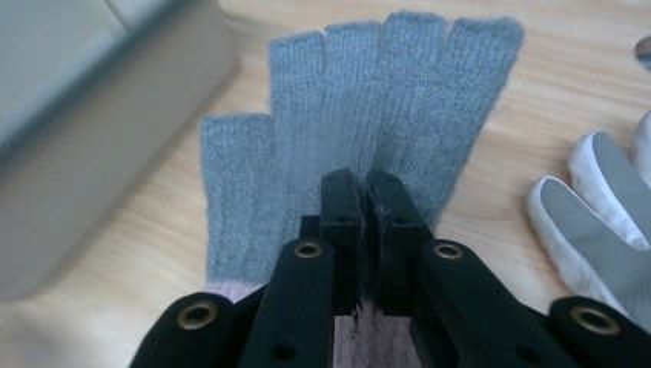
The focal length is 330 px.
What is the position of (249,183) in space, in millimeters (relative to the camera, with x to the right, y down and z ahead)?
(-33, 0, 147)

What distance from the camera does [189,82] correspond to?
0.813 feet

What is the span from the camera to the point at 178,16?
0.216 m

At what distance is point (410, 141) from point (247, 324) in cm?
8.3

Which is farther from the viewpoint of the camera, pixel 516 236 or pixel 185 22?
pixel 185 22

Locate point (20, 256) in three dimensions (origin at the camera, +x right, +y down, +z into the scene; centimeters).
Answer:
(-17.7, 4.3, 19.3)

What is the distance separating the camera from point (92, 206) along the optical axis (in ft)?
0.723

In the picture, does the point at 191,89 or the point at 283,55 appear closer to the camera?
the point at 283,55

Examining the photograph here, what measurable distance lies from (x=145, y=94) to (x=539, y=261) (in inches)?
10.02

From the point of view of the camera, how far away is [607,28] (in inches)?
9.69

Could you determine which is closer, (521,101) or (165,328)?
(165,328)

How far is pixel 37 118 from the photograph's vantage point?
0.169 metres

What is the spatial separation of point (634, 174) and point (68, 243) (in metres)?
0.326

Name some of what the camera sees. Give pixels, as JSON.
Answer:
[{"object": "pink cuff", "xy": [378, 341]}]

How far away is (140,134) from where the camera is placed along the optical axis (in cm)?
23.0

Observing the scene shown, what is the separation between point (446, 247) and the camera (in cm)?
7.2

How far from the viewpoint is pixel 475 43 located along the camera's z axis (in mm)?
107

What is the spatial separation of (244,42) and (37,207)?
20.1 centimetres
